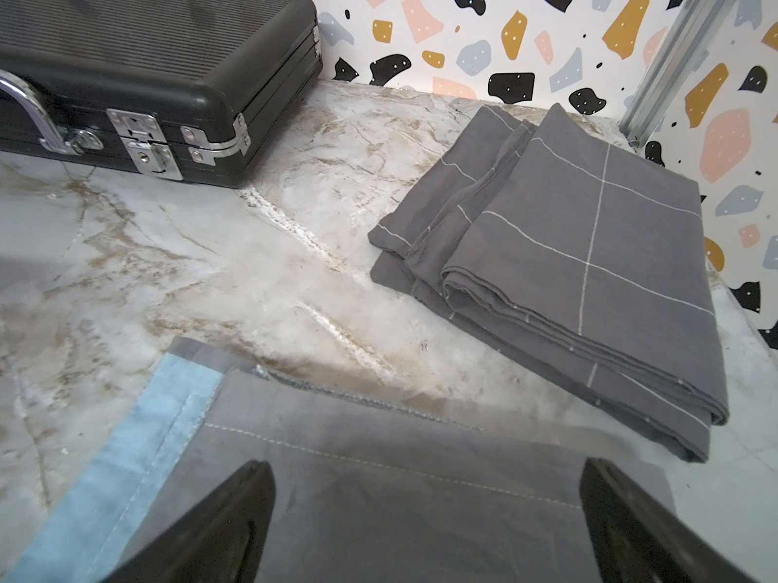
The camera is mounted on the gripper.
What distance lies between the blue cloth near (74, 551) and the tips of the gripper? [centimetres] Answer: 13.4
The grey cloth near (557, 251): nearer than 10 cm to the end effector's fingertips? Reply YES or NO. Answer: NO
